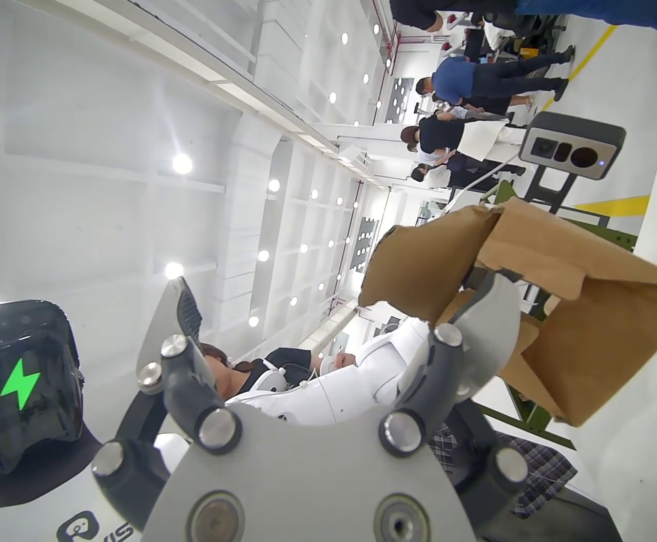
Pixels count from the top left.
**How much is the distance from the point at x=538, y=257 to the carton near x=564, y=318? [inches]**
about 1.5 in

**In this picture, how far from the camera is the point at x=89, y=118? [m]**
about 2.350 m

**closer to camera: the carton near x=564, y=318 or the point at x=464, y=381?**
the point at x=464, y=381

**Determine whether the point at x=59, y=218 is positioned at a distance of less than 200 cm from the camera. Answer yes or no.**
no

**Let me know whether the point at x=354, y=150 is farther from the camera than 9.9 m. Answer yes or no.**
no

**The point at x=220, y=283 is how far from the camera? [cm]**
about 419.6 cm

